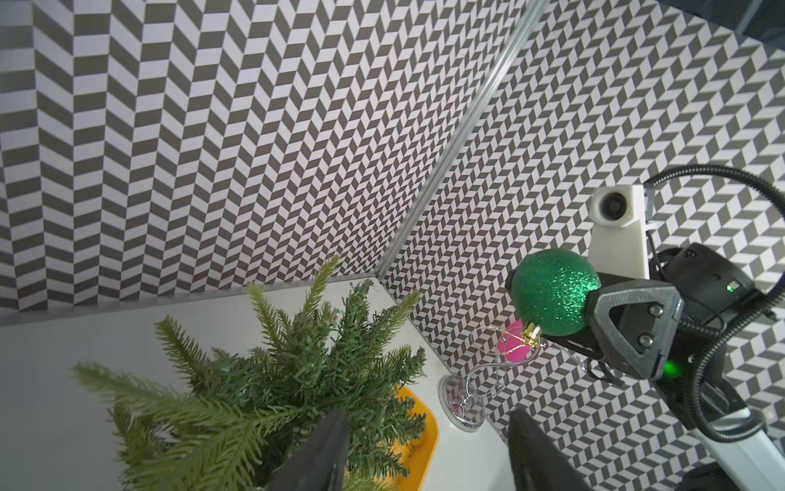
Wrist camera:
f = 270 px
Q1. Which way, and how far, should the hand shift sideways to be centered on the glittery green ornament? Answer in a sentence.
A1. For the fingers to line up with the glittery green ornament, the hand should shift 91 mm to the right.

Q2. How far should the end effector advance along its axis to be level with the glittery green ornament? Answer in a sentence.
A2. Along the tool axis, the glittery green ornament sits beyond the tool tip by 89 mm.

